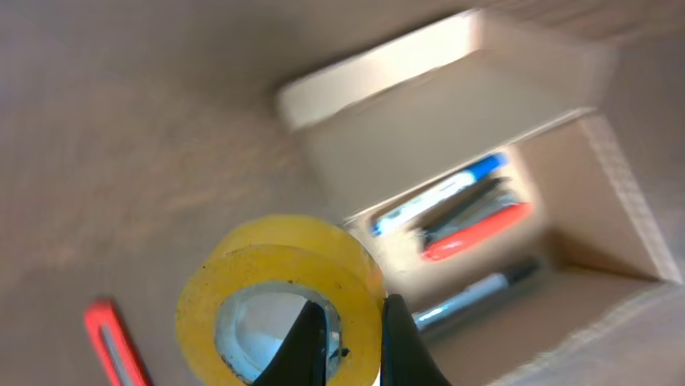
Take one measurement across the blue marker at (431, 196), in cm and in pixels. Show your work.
Actual size ~ 14.2 cm
Endpoints: (373, 231), (503, 155)
Apparent size = sqrt((503 - 373)**2 + (231 - 155)**2) = 151 px
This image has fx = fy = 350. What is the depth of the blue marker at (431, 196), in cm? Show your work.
Depth = focal length * actual size / apparent size = 350 * 14.2 / 151 = 32.9 cm
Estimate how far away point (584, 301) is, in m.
0.261
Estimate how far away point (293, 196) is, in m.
0.319
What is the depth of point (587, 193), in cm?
27.2
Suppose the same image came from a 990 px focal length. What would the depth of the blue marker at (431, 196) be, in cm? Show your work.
Depth = focal length * actual size / apparent size = 990 * 14.2 / 151 = 93.1 cm
